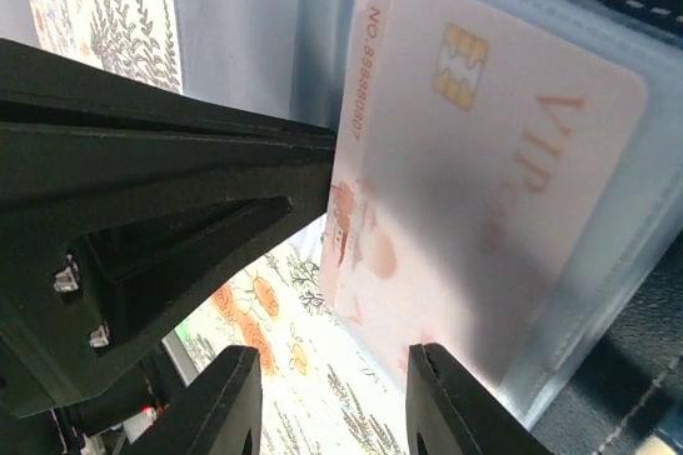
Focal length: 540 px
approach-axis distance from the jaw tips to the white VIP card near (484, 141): 6 millimetres
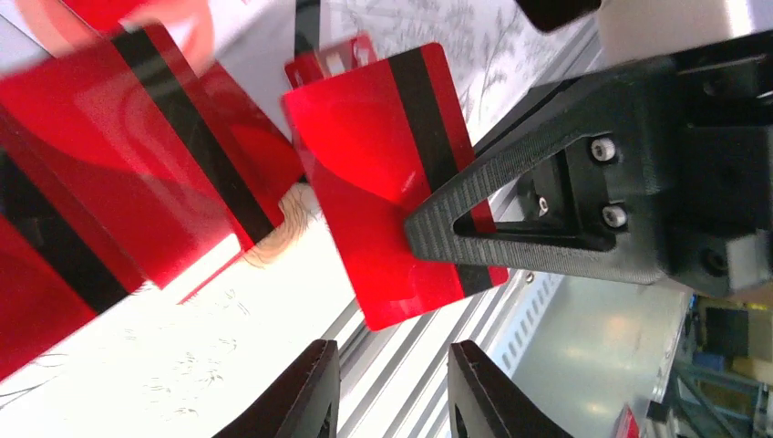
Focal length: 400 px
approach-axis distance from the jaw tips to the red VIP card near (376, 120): 54 millimetres
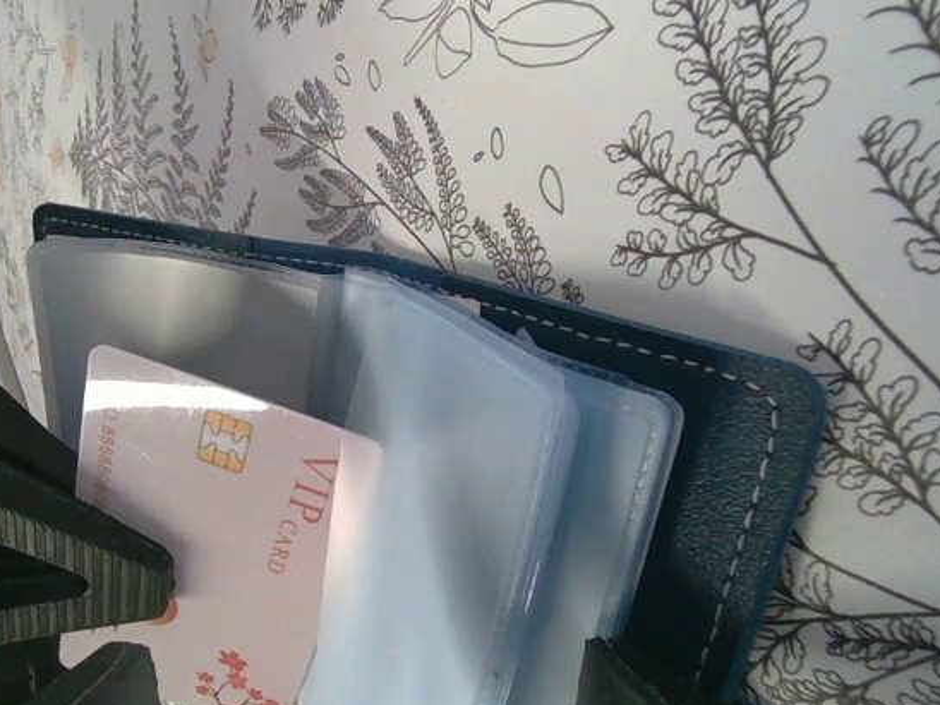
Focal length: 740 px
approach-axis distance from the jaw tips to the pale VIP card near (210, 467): 46 millimetres
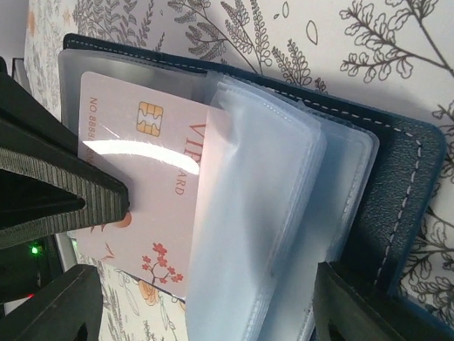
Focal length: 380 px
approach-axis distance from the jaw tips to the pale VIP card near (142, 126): 49 millimetres
